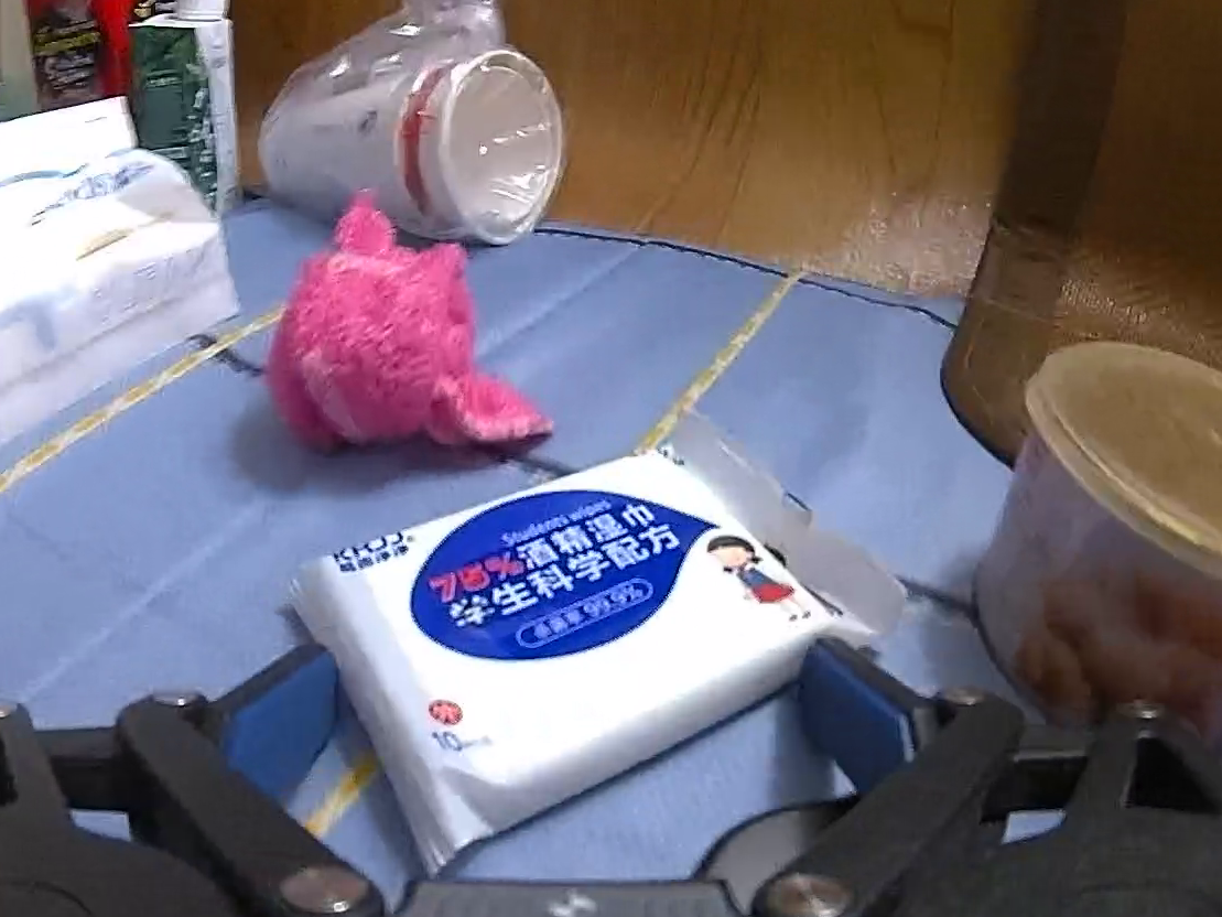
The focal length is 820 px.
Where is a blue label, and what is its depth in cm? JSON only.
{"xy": [577, 623], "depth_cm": 15.0}
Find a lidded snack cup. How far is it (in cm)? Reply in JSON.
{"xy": [1172, 546], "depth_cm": 11.2}
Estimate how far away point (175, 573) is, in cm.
18.5
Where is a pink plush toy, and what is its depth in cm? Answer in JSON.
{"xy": [385, 353], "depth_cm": 19.4}
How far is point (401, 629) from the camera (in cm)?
14.8
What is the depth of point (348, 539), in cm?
19.4
